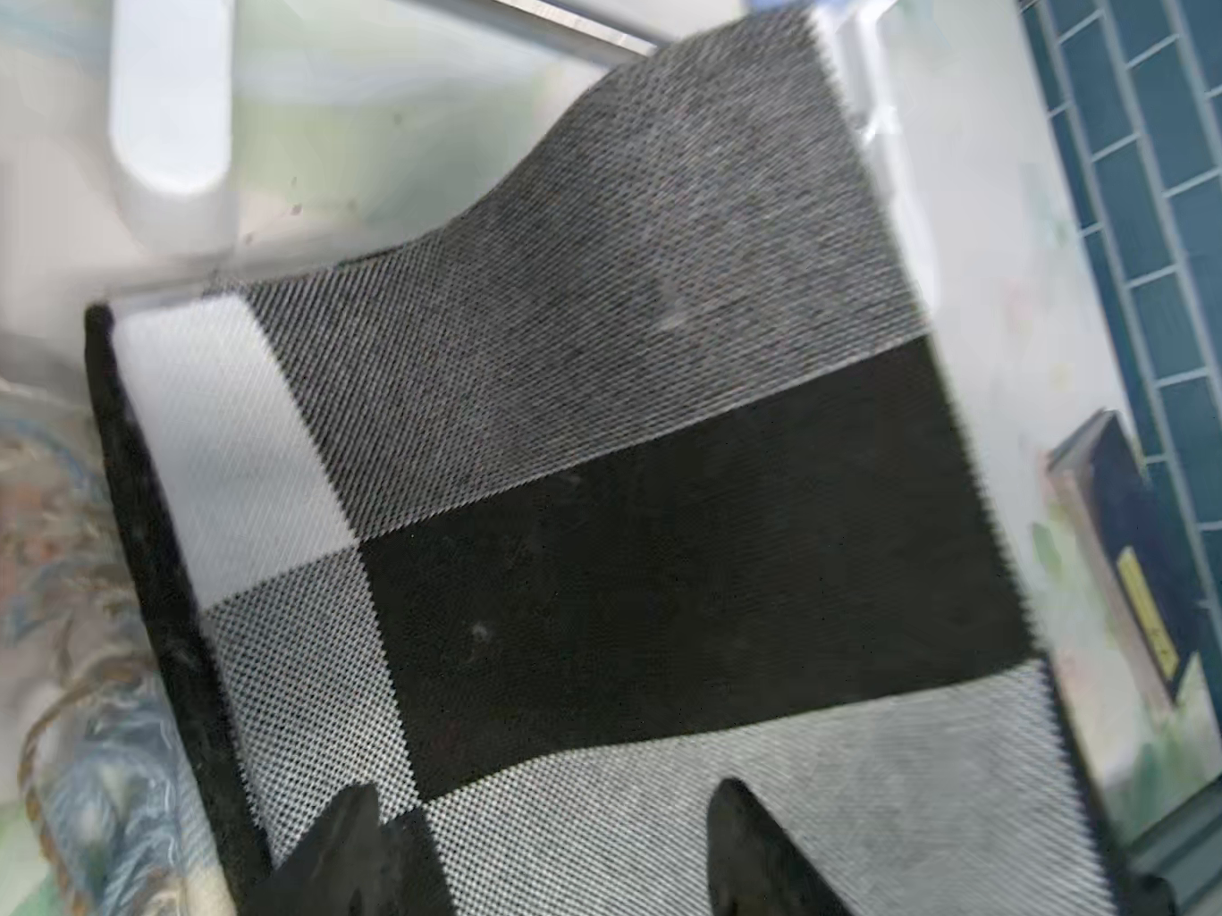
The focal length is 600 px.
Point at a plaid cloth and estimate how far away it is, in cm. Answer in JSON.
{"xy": [557, 530], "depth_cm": 16.8}
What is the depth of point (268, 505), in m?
0.159
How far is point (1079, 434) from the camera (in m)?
0.492
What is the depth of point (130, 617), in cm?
17.6
